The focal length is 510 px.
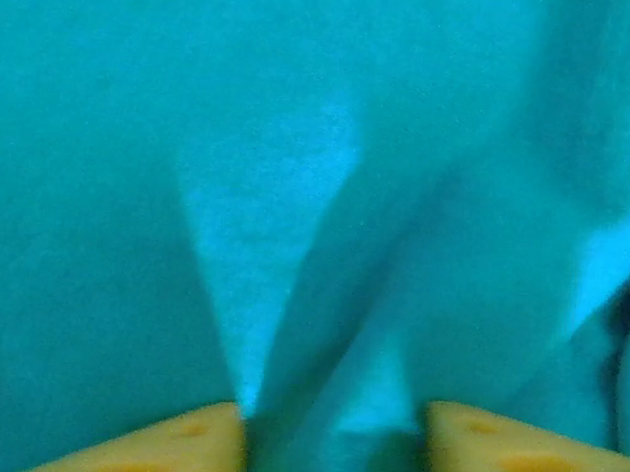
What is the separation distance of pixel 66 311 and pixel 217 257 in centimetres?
2.6

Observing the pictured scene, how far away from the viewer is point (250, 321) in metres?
0.089

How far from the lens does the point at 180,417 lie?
86 mm

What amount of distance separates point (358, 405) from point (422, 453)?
1.8 centimetres

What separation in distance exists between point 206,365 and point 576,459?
0.059 meters

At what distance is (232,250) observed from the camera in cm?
8.7

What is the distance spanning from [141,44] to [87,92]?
1.2 cm

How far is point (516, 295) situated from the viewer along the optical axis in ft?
0.304

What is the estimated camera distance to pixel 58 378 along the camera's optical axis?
83 millimetres

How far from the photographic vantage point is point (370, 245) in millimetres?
95

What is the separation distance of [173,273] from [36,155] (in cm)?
2.8

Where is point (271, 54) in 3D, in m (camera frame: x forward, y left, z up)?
(0.086, 0.007, 0.030)

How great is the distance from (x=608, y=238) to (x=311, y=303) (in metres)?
0.056

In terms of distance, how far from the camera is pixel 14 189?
8.1 centimetres

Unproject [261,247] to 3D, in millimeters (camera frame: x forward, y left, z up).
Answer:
(88, 9, -2)

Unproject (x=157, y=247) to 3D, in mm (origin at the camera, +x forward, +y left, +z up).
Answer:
(86, 26, -2)

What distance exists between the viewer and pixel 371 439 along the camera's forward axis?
87mm

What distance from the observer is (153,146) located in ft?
0.275
